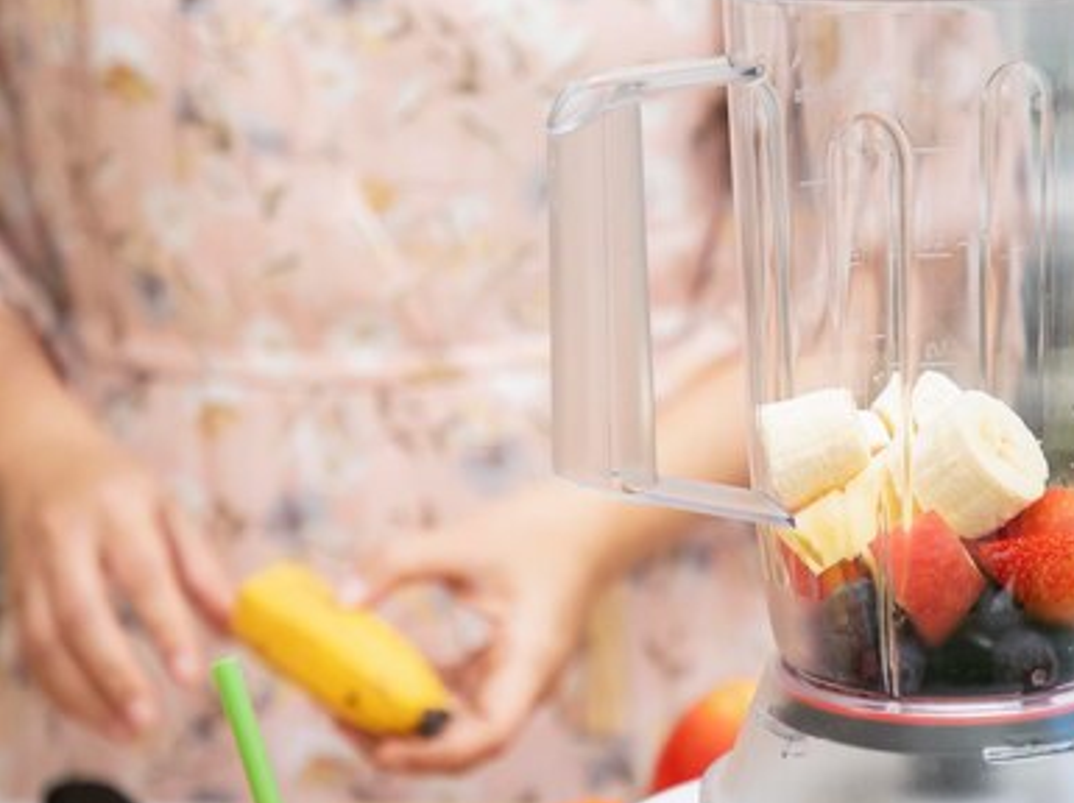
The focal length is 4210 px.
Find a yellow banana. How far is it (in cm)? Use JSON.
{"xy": [338, 653], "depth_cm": 148.9}
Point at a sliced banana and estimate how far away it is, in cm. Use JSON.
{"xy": [977, 464], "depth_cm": 107.6}
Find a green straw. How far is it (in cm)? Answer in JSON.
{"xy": [249, 743], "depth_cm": 116.4}
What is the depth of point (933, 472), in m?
1.084
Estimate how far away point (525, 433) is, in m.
1.837
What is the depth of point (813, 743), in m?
1.095
